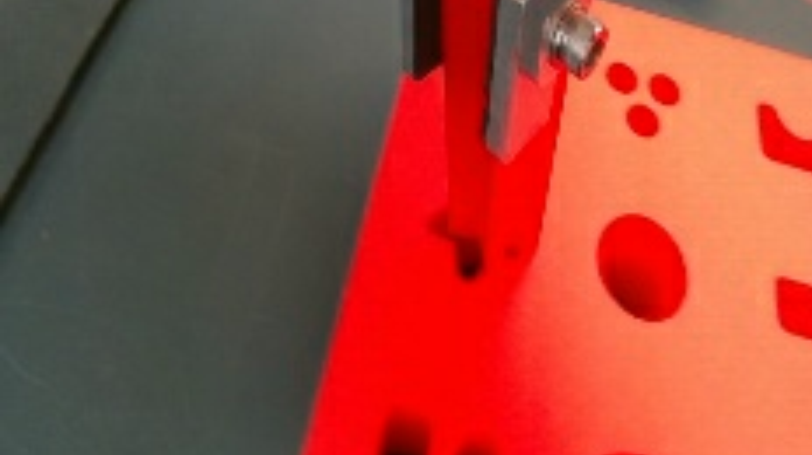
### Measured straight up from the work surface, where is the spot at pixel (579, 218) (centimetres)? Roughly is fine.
5

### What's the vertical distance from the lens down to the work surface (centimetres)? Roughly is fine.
23

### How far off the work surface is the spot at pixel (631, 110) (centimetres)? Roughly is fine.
5

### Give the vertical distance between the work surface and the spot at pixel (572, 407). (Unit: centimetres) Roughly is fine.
5

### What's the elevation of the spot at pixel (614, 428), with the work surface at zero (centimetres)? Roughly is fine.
5

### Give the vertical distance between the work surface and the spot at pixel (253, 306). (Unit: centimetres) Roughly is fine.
0

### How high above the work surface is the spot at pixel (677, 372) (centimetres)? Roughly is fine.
5

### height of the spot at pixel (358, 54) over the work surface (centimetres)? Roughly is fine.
0

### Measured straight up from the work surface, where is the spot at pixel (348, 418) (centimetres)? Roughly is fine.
5

